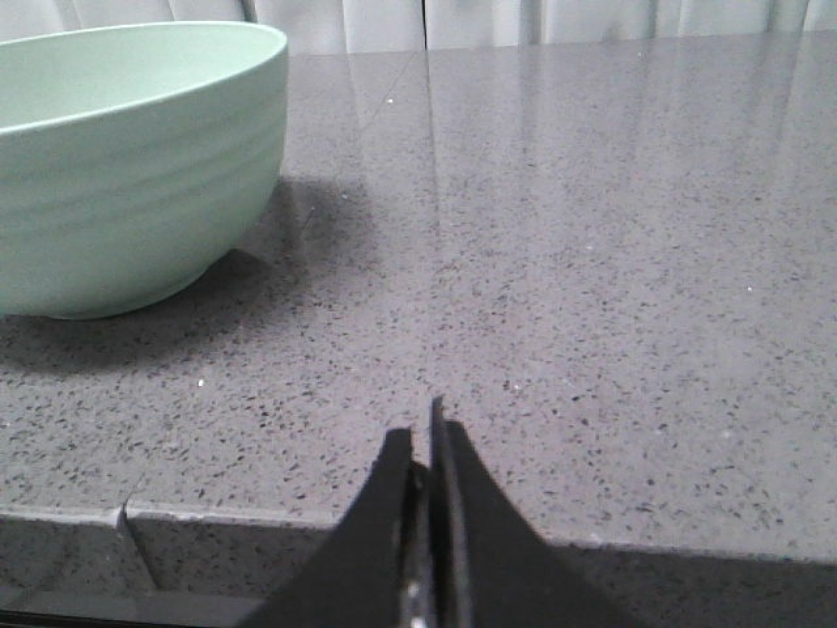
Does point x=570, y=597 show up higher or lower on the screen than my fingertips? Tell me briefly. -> Point x=570, y=597 is lower in the 2D image.
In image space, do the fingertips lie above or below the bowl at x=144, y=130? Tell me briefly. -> The fingertips appear below the bowl at x=144, y=130 in the picture.
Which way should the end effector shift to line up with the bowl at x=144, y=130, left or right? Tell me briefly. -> Left!
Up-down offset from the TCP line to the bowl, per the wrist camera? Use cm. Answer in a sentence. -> Moving 4.8 cm up aligns it.
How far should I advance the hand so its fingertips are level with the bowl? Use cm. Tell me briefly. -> About 11.6 cm.
